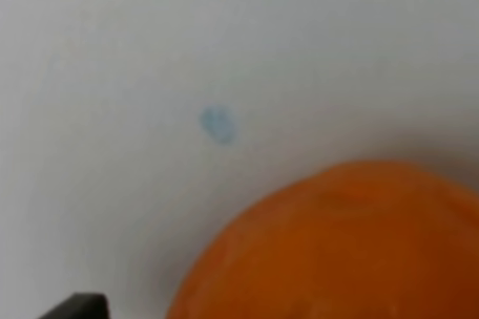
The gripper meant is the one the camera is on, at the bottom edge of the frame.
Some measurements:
Operator: The orange at [372, 285]: offset from the fingertips, in the hand frame (metres)?
Robot: 0.003 meters right, 0.019 meters up, 0.018 meters back.
